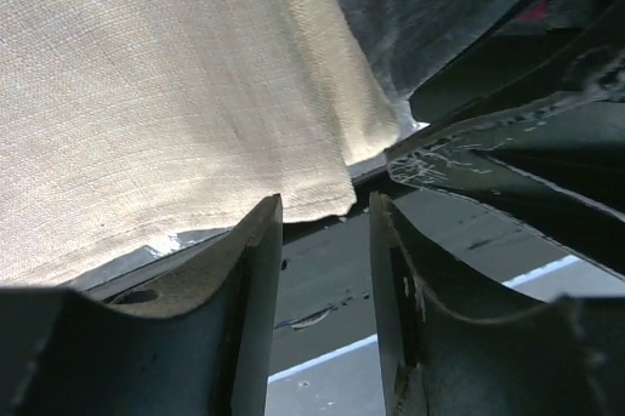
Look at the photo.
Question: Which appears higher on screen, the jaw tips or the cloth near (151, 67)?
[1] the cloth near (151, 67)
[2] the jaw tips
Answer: 1

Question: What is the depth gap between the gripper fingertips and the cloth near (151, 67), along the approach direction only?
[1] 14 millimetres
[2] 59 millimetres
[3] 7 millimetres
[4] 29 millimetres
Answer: 4

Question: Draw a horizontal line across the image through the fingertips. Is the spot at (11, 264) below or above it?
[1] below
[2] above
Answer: 1

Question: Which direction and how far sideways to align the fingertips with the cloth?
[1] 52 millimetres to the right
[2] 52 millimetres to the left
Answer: 2

